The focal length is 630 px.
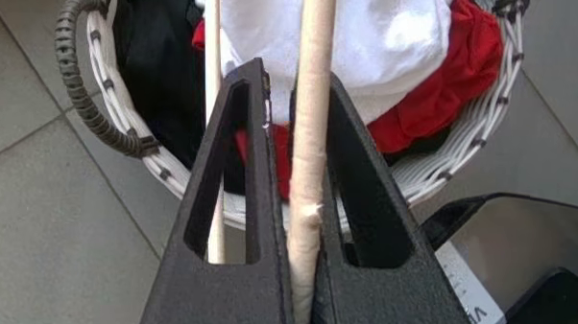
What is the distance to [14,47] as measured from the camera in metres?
0.73

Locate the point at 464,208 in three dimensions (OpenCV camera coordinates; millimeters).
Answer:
(168, 44, 644)

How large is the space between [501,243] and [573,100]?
1.500 feet

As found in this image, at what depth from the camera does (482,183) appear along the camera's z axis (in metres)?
0.92

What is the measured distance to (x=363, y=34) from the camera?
413mm

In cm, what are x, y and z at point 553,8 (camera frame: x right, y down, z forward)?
(40.3, -24.0, 99.9)

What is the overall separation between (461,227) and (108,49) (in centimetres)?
36.4

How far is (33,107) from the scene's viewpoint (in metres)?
0.73

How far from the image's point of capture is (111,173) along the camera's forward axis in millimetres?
756

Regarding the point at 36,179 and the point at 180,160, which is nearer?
the point at 180,160

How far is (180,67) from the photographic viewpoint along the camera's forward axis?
50.1 centimetres

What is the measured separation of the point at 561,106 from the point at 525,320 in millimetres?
456

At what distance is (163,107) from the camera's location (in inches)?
20.53

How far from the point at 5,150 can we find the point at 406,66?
50.3cm

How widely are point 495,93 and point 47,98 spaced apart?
50.4 centimetres

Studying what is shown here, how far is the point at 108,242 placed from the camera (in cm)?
74.7

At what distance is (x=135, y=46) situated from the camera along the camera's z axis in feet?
1.61

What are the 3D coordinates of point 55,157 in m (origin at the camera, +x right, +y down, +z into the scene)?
(-0.282, -0.005, 0.735)

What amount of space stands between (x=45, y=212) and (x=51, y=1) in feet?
0.86
